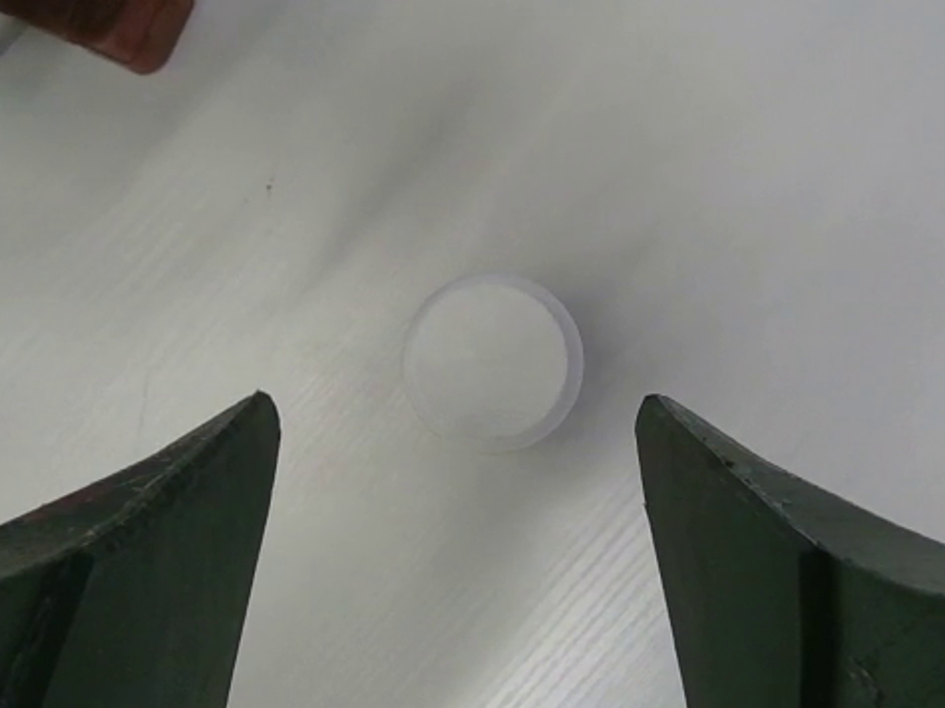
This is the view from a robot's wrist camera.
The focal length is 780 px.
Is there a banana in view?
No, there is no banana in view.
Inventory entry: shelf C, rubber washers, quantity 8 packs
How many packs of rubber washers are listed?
8 packs
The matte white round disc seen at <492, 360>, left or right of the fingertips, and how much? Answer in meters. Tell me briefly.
Best guess: 0.008 m to the right.
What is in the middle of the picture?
It is a round, pale, translucent object that looks like a cap or lid.
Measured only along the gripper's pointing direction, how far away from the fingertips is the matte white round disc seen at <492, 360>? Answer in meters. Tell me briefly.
0.036 m forward.
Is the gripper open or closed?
It is open.
